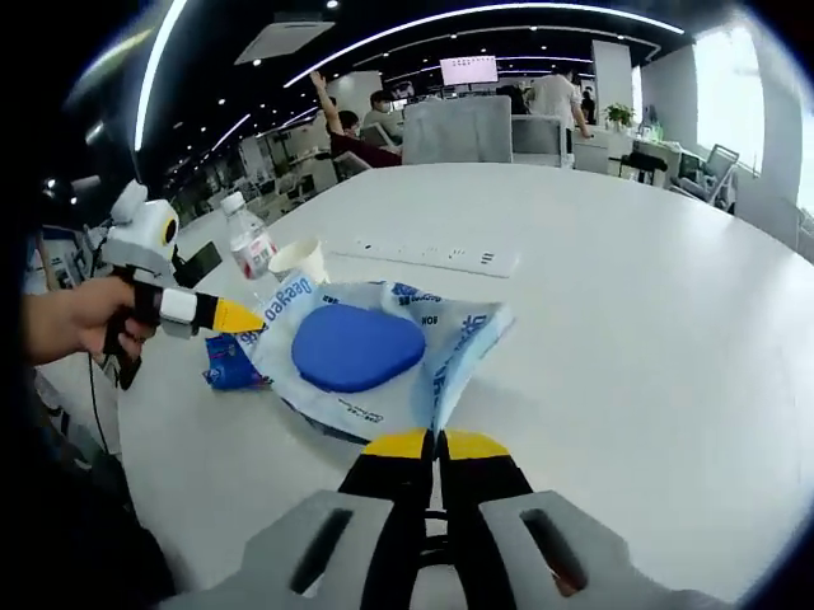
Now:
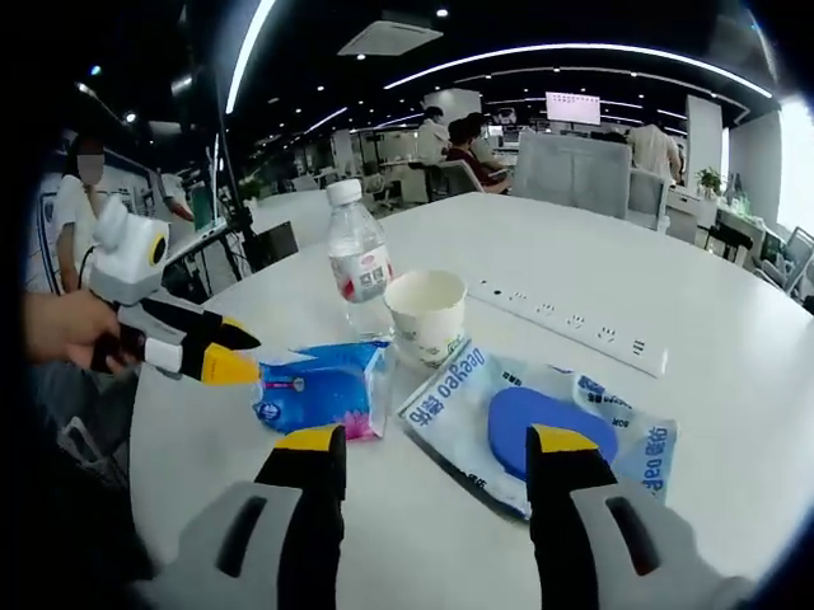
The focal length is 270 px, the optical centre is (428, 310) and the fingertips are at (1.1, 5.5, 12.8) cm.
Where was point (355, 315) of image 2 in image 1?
[258, 290]
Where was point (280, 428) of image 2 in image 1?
[222, 387]
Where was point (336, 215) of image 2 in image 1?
[230, 221]
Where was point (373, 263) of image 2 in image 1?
[259, 247]
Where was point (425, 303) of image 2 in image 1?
[293, 260]
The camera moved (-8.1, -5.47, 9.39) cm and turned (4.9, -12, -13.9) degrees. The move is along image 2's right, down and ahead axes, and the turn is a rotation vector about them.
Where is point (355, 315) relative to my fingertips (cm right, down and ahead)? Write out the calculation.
Match in image 1: (258, 290)
Lens distortion: too large to triangulate
Depth by eye ~ 29.2 cm
Right of the camera ~ -8.1 cm
Down from the camera ~ 0.6 cm
From the fingertips = (right, down, depth) - fingertips = (-8.1, 0.6, 29.2) - (1.1, 5.5, 12.8) = (-9.2, -4.9, 16.4) cm
Between the fingers? no
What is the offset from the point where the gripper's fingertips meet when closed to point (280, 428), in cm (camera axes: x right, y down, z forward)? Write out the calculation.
Match in image 1: (222, 387)
Lens distortion: too large to triangulate
Depth by eye ~ 20.9 cm
Right of the camera ~ -14.0 cm
Down from the camera ~ 11.3 cm
From the fingertips = (right, down, depth) - fingertips = (-14.0, 11.3, 20.9) - (1.1, 5.5, 12.8) = (-15.1, 5.8, 8.1) cm
Between the fingers? no
